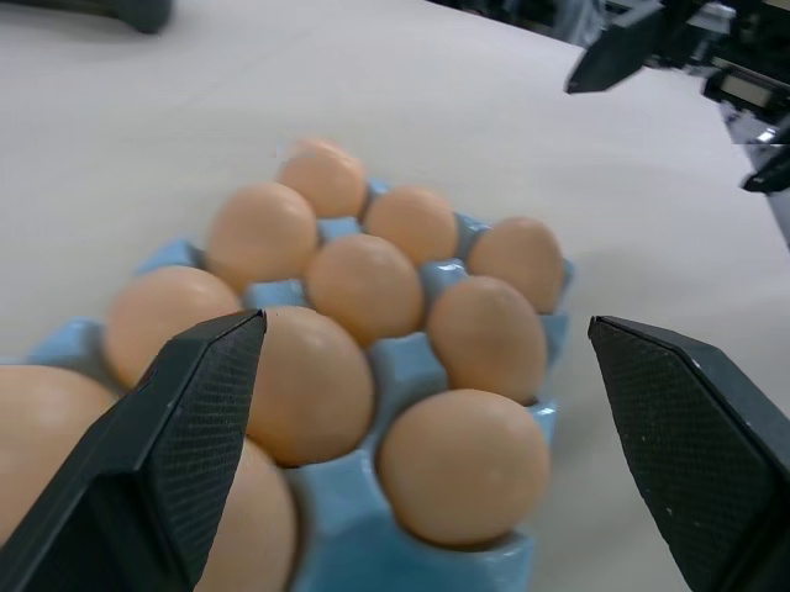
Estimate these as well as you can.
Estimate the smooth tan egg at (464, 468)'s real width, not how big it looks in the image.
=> approx. 4.3 cm
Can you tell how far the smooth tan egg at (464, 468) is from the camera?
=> approx. 11.8 cm
